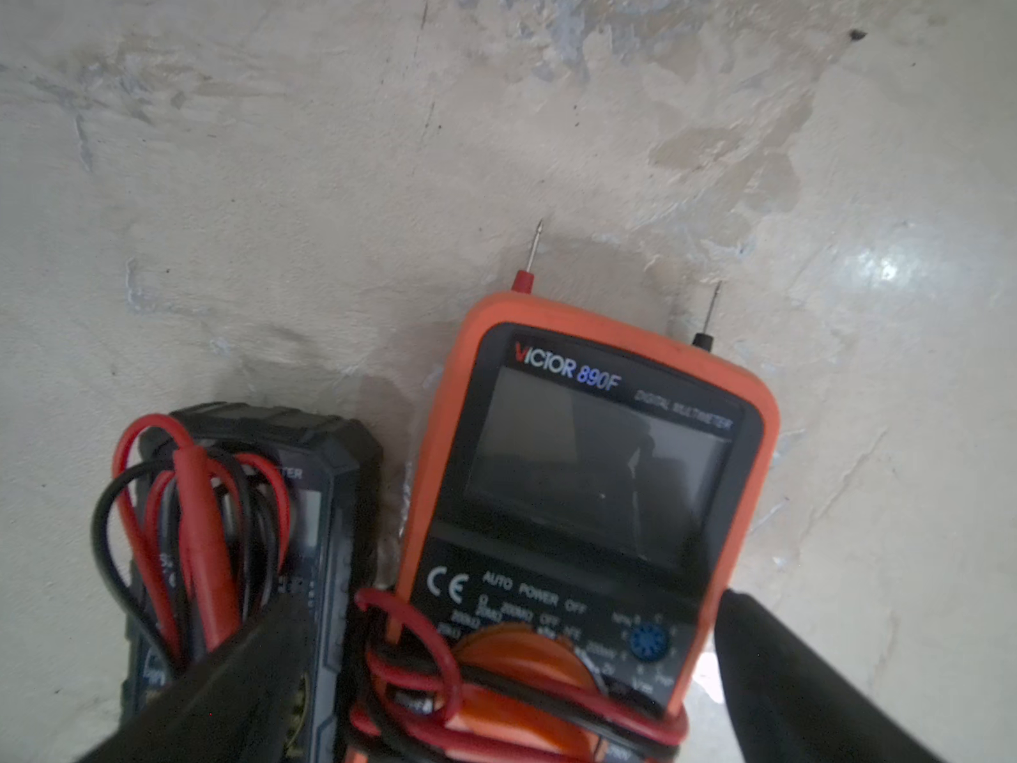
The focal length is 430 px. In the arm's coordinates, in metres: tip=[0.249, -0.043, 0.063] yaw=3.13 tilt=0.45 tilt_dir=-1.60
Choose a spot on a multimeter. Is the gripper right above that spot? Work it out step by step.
Multimeter: pixel (595, 456)
Where the gripper would land: (514, 601)
Gap right in the image ≈ 0.020 m
Gap up in the image ≈ 0.032 m
Image right, in the arm's axes = (cos(yaw), sin(yaw)) = (cos(3.13), sin(3.13)) = (-1.000, 0.012)
Image up, in the arm's axes = (-sin(yaw), cos(yaw)) = (-0.012, -1.000)
Move = gap right · image right + gap up · image up = 0.020 · (-1.000, 0.012) + 0.032 · (-0.012, -1.000) = (-0.020, -0.032) m
Target = tip + move = (0.249, -0.043) + (-0.020, -0.032) = (0.229, -0.075) m
Distance to move = √((-0.020)² + (-0.032)²) = 0.038 m
Lined up (within 0.02 m)? 0.038 ≥ 0.02, so no
